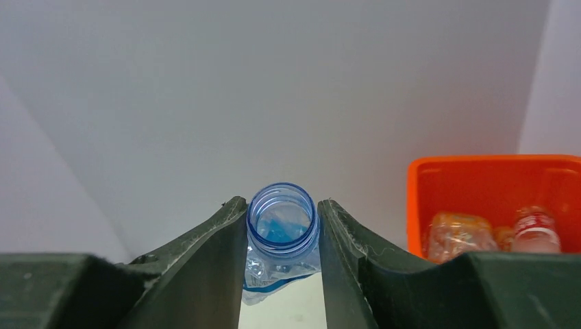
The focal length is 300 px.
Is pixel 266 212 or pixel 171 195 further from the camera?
pixel 171 195

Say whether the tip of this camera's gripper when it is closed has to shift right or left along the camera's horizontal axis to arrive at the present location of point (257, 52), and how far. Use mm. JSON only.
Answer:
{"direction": "left", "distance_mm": 63}

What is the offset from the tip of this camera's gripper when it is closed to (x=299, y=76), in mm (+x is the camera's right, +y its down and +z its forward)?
(26, -209, 499)

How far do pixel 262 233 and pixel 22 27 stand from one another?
830 millimetres

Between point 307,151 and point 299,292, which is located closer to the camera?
point 307,151

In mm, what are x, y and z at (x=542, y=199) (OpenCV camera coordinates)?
(492, 68, 567)

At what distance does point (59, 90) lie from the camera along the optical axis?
28.35 inches

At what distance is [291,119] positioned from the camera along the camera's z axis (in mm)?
707

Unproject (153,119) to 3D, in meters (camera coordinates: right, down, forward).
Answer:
(-0.336, -0.111, 0.740)

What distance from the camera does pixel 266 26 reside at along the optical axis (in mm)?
598

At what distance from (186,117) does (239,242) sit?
0.671 m

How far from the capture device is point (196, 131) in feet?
2.448

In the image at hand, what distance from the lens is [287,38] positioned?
0.607 m

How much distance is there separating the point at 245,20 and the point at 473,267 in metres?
0.646

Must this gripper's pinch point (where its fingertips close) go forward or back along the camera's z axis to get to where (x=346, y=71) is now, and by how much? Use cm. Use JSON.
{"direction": "forward", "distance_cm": 48.3}

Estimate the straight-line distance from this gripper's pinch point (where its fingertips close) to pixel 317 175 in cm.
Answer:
64.2

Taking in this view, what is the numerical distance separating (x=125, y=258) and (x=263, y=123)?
743 mm

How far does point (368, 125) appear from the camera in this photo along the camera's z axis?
697 mm

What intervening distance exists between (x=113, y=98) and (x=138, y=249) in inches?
21.72

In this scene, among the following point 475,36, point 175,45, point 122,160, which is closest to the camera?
point 475,36

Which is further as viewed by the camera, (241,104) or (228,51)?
(241,104)

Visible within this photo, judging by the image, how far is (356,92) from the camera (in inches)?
25.75

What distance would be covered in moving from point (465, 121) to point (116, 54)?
0.798 meters

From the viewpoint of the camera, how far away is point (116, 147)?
2.614 ft

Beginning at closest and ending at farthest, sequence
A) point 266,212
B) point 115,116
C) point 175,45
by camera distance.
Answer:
point 266,212
point 175,45
point 115,116

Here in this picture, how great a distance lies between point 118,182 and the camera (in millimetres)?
865

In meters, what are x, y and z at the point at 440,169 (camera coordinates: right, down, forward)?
(0.309, 0.011, 0.599)
